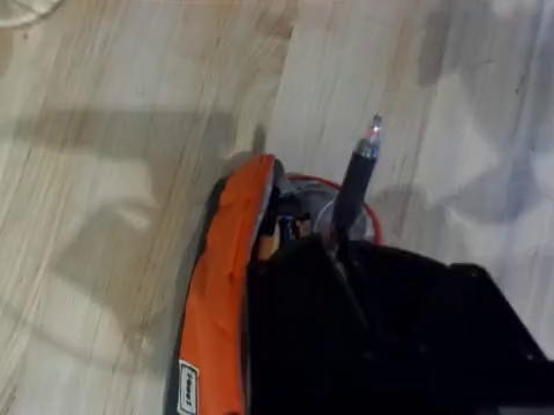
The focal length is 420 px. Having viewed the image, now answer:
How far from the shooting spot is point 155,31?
1.047 ft

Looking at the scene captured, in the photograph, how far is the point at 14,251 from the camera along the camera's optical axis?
0.287m

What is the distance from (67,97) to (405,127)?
277mm

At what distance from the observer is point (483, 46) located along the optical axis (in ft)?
1.307

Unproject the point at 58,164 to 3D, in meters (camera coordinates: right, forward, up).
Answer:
(-0.161, 0.297, 0.032)

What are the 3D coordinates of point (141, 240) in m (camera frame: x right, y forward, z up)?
(-0.104, 0.313, -0.025)

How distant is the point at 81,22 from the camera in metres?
0.304

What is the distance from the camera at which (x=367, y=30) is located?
0.368 m

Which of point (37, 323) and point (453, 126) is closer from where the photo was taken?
point (37, 323)

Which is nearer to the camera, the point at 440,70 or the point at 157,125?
the point at 157,125

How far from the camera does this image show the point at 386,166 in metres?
0.371

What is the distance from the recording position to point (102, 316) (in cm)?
30.4

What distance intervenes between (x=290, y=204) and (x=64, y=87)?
0.188 m

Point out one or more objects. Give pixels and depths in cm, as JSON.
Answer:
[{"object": "bag", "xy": [223, 287], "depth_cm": 23.2}, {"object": "black pen", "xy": [354, 182], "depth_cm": 19.6}]

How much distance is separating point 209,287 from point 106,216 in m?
0.119

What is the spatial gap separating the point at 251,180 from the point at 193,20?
167 mm

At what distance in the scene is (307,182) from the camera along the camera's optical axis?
0.316 metres

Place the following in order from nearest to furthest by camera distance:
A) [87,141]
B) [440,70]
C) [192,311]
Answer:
[192,311] < [87,141] < [440,70]
